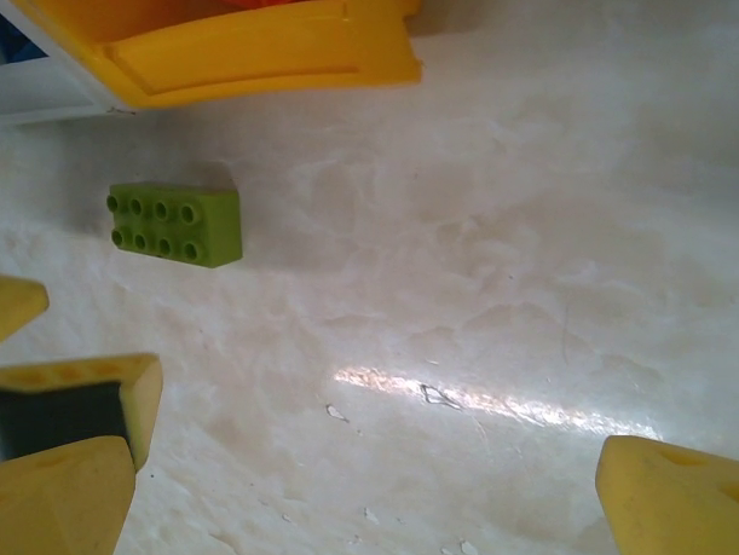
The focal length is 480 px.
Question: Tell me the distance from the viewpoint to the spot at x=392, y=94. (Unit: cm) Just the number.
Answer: 16.9

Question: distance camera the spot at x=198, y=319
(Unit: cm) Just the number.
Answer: 24.6

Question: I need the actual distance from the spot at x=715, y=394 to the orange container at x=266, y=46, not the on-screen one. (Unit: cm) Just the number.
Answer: 17.4

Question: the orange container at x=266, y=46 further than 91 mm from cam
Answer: Yes.

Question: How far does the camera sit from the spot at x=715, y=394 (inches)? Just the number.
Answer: 5.8

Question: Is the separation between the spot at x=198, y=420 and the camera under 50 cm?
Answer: Yes.

